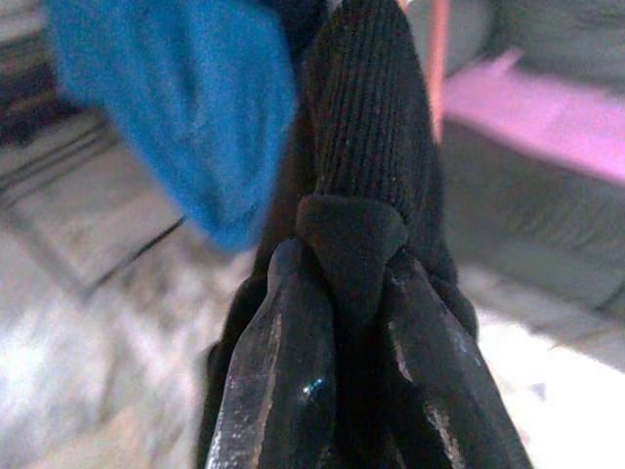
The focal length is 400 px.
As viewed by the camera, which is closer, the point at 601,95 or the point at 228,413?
the point at 228,413

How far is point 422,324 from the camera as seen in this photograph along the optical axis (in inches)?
2.37

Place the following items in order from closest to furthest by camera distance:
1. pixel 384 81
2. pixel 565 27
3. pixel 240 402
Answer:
pixel 240 402 → pixel 384 81 → pixel 565 27

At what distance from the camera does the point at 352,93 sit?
3.08 inches

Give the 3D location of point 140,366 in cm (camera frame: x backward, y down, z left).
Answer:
(-93.2, 31.7, 41.5)

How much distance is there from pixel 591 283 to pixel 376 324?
3.340 feet

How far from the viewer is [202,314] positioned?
102.6cm

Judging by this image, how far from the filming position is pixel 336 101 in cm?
8.0

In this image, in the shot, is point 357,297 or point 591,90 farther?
point 591,90

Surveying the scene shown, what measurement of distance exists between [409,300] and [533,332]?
3.344 ft

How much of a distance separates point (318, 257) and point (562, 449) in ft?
3.103

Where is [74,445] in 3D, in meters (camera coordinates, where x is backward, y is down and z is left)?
(-0.827, 0.447, 0.507)

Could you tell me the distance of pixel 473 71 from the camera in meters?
0.930

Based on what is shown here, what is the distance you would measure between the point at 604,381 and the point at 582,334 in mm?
109

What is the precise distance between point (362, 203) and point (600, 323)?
1111mm

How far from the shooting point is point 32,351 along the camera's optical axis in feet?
3.236

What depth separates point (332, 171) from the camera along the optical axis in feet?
0.248

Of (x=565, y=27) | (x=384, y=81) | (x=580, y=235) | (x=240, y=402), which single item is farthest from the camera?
(x=565, y=27)

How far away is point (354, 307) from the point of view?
0.216 feet

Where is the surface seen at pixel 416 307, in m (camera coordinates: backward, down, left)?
(-0.062, 0.012, -0.016)

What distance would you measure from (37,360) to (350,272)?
3.857 feet

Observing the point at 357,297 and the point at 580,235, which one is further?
the point at 580,235

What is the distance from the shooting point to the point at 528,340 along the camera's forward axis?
35.77 inches
